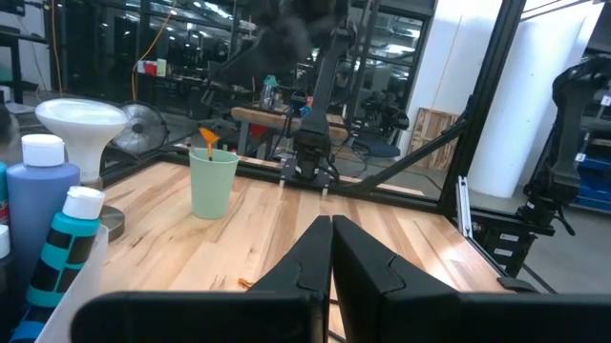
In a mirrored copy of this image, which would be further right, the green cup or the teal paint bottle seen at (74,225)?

the teal paint bottle

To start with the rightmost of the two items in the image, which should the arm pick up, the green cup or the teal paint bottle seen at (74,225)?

the green cup

